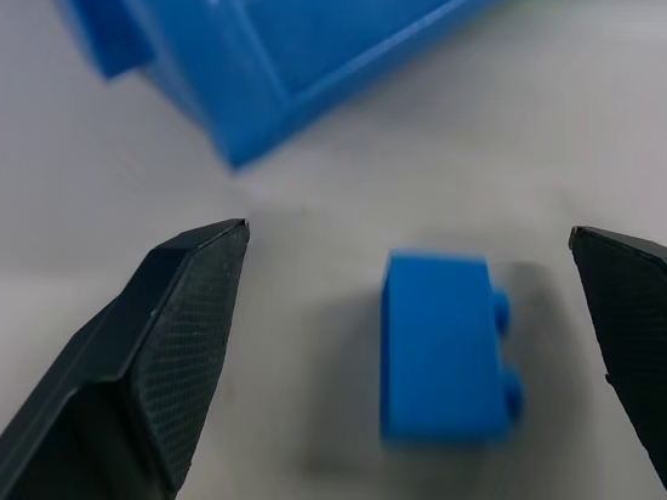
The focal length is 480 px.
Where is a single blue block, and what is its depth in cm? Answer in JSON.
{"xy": [442, 348], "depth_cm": 8.3}
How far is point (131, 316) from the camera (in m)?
0.062
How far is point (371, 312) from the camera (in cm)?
10.4
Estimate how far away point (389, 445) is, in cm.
9.0
